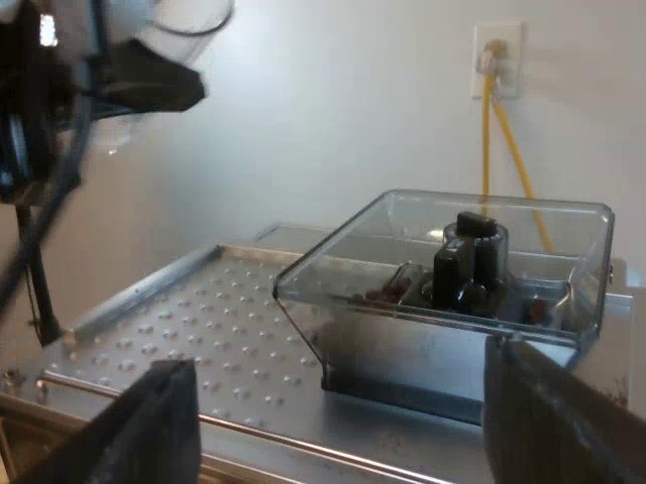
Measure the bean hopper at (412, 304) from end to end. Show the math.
Actual span: about 13.2 cm
Edge pixels: (274, 294), (600, 318)
Span in the image = sqrt((600 - 274)^2 + (318 - 294)^2) = 327 px
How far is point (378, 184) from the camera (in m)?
1.162
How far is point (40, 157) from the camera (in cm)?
20.0
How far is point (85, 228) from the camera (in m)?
1.477
